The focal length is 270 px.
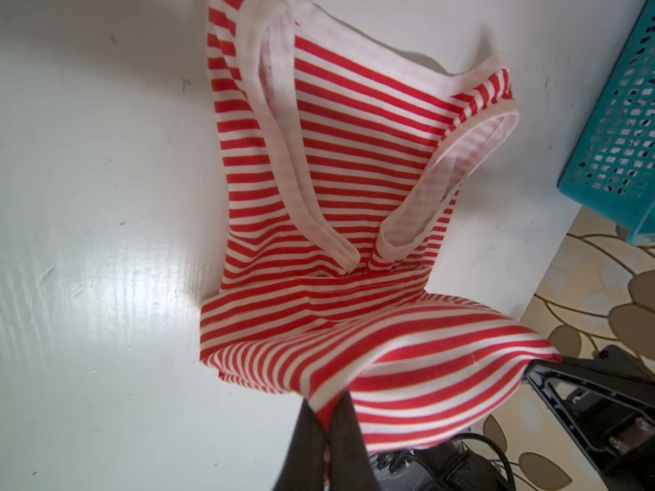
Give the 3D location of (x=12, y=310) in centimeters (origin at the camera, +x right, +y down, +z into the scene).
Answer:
(-15.2, 2.9, 13.1)

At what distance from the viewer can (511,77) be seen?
10.04 inches

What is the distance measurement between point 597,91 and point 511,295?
30.8 centimetres

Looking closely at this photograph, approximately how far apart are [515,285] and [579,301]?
0.21m

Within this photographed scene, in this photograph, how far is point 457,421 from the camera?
13.4 cm

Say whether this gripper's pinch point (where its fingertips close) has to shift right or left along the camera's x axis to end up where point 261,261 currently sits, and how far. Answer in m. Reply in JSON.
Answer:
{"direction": "left", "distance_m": 0.044}

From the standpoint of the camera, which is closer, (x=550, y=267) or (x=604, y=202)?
(x=604, y=202)

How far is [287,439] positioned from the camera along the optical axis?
0.30 m

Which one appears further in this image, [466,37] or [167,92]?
[466,37]

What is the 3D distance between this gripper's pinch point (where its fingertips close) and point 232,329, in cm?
10.3

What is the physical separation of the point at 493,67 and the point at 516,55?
0.164 ft

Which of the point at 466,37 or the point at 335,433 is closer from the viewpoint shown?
the point at 335,433

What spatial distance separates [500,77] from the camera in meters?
0.22

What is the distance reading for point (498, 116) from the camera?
0.22 m

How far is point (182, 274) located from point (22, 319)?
7.2cm

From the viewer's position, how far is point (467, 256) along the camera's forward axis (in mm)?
352

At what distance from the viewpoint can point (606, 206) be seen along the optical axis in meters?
0.35

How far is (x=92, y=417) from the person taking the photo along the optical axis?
17.4cm

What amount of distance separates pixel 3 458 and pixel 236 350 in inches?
5.56

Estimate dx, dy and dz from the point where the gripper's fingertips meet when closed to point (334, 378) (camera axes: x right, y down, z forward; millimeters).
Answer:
(2, -10, -7)

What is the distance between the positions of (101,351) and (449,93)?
0.29 meters

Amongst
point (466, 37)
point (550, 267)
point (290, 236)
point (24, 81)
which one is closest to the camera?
point (24, 81)

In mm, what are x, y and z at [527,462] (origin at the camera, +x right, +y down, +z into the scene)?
(470, 476, 644)

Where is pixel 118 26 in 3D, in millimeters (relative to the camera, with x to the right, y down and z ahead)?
(-86, -84, 112)

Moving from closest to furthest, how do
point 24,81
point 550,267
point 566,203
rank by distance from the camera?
1. point 24,81
2. point 566,203
3. point 550,267

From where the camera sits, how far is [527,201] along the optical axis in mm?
378

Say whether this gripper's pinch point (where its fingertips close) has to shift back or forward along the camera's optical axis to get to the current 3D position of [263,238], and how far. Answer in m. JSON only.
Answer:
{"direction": "forward", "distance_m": 0.081}
